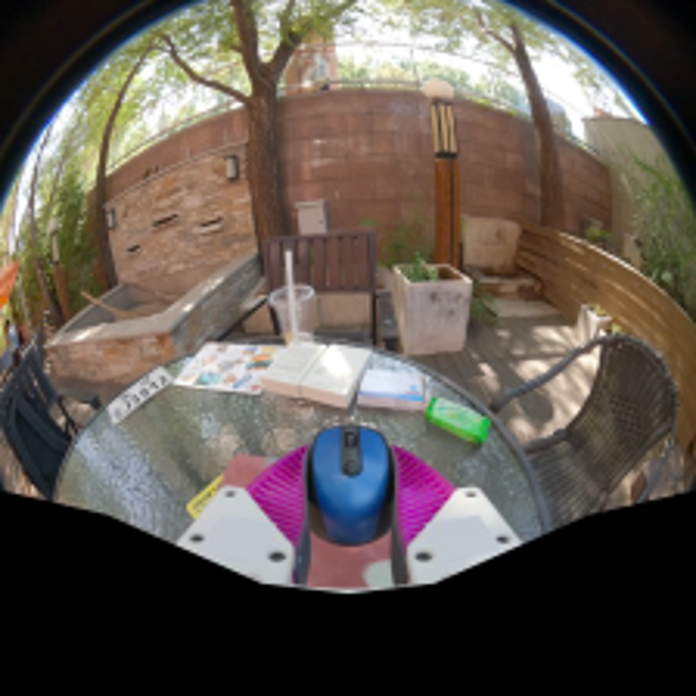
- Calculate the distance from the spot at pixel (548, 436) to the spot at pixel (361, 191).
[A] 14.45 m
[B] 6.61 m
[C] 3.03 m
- [C]
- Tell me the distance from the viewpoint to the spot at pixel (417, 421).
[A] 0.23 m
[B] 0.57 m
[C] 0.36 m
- [C]
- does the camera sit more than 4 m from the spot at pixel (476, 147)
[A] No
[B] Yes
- [A]
